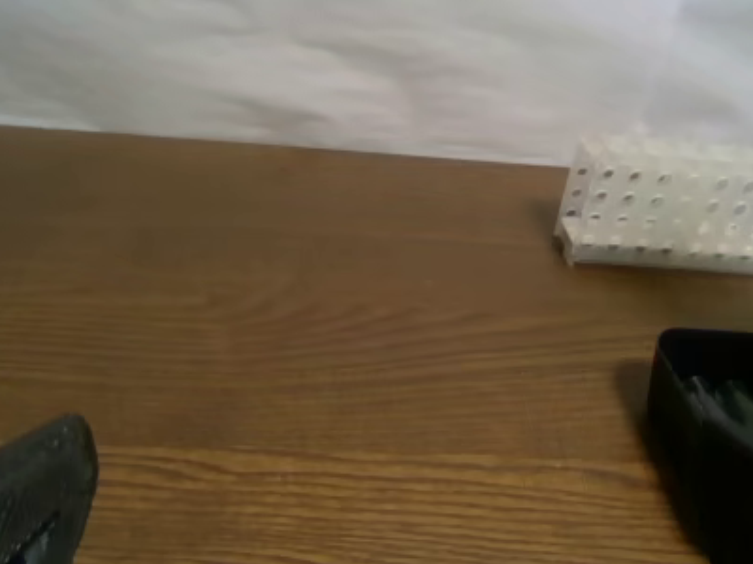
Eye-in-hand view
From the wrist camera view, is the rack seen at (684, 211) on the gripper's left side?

No.

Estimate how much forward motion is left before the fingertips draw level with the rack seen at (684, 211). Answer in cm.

About 35.7 centimetres.

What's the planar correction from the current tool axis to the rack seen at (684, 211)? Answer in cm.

Right: 21.5 centimetres, down: 11.9 centimetres.

